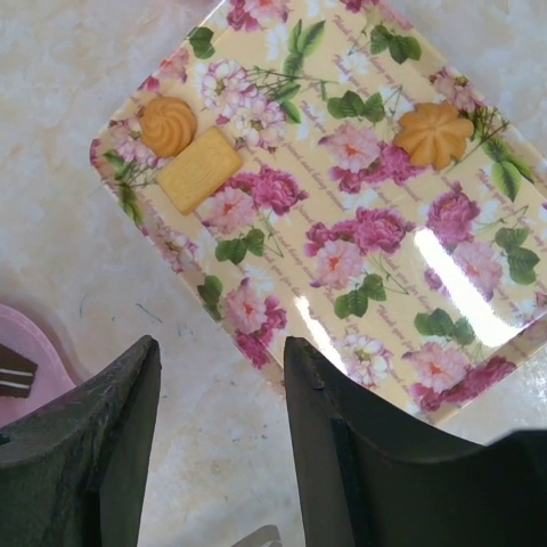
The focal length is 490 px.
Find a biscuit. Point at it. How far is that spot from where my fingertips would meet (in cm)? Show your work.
Where the fingertips would meet: pixel (224, 344), depth ≈ 14.9 cm
Biscuit: pixel (168, 120), depth ≈ 33.6 cm
Forward = object depth − fingertip depth = 33.6 − 14.9 = 18.7 cm
Right of the fingertips ≈ -4.3 cm
Down from the fingertips ≈ -12.7 cm
Total distance = √(forward² + right² + down²) = √(18.7² + (-4.3)² + (-12.7)²) = 23.0 cm
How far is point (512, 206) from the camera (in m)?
0.30
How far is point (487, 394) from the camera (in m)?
0.31
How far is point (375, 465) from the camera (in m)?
0.06
